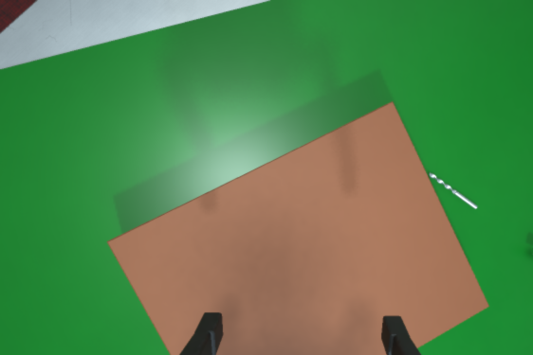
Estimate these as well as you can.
1. Before grasping the drill bit at <453, 191>, what lateral and vertical alignment move is needed?
12.1 centimetres to the right; 3.9 centimetres up
2. Before grasping the surface at <59, 206>, what lateral and vertical alignment move is needed?
17.2 centimetres to the left; 3.7 centimetres up
3. Before grasping the surface at <194, 186>, what lateral and vertical alignment move is needed?
8.0 centimetres to the left; 4.8 centimetres up
4. From where this photo was taken, how far away is the drill bit at <453, 191>?
29.9 centimetres
5. how far left or right do the fingers have to go to be in line with the box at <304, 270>
0.1 centimetres to the right
6. How far back from the lens is the box?
25.4 centimetres
7. Give me the side offset to the surface at <392, 302>, measured from the fingertips.
6.3 centimetres to the right
8. how far forward must the claw go to be level with the surface at <194, 186>
10.9 centimetres
